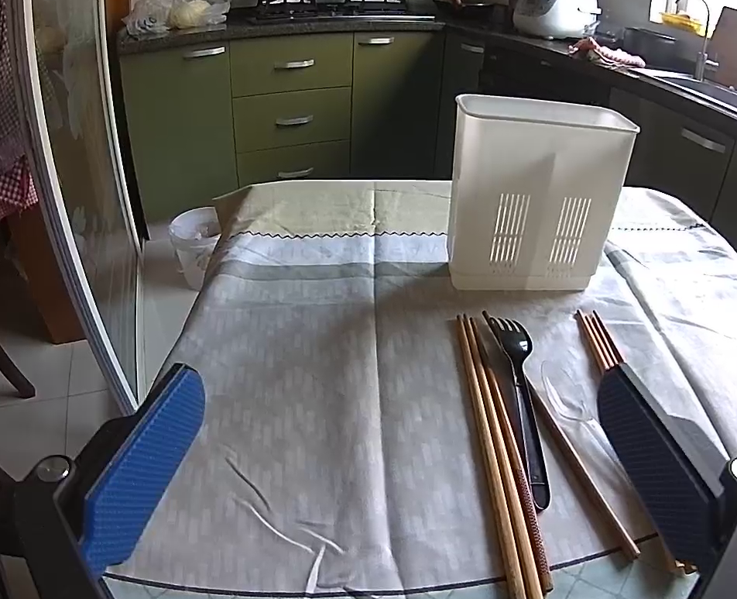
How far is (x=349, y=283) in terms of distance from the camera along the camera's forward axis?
1.384 ft

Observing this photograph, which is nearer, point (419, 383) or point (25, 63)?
point (419, 383)

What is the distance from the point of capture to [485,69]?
1.53m

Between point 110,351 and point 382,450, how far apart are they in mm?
811

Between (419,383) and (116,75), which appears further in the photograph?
(116,75)

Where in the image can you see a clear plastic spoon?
(560, 394)

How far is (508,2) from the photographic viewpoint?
1829 mm

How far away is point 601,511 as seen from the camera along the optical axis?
0.24m

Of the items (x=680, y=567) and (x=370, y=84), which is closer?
(x=680, y=567)

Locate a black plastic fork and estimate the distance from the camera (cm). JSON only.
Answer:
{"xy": [520, 389], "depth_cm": 31.9}

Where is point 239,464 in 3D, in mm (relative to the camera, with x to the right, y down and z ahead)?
(-79, 102, 274)

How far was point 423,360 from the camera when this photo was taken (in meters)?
0.35

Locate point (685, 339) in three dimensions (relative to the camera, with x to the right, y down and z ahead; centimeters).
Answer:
(27.5, 4.3, 35.2)

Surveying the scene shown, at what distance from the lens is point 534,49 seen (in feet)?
4.16

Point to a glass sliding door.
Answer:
[71,118]

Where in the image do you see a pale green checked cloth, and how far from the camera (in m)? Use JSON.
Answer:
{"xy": [327, 389], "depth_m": 0.326}

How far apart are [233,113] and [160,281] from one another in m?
0.67

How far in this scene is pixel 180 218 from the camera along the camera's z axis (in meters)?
1.55

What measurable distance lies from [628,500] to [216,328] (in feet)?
1.05

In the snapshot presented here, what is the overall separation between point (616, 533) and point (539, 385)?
0.13m

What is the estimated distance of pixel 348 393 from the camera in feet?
1.06

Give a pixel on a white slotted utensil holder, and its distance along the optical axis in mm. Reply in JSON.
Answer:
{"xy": [539, 193], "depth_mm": 349}
